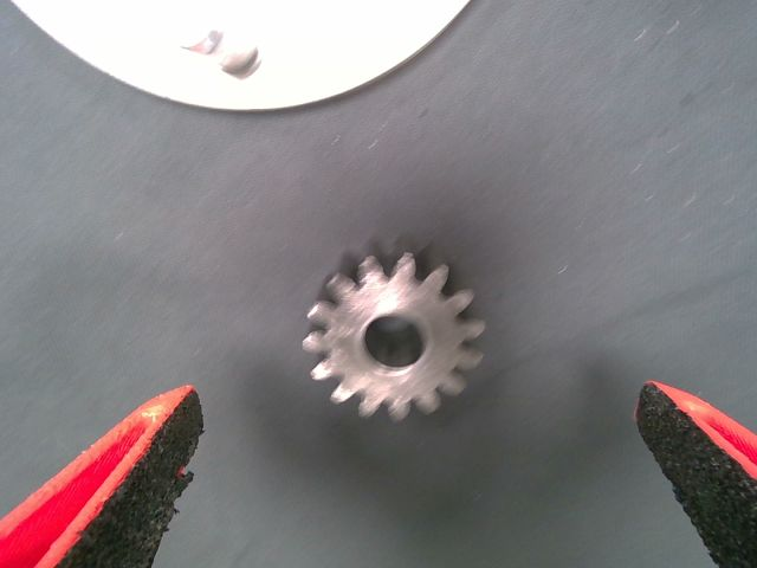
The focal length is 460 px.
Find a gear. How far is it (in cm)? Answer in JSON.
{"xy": [406, 298], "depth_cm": 10.5}
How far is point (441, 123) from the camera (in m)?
0.116
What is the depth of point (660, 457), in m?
0.092
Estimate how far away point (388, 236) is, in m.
0.125
